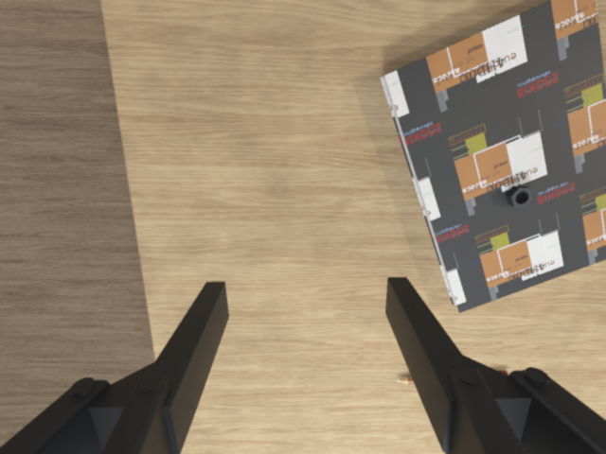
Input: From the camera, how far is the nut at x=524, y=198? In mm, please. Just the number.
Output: 276
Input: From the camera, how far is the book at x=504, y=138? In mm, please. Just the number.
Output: 263
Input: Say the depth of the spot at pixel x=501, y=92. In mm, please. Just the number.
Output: 252
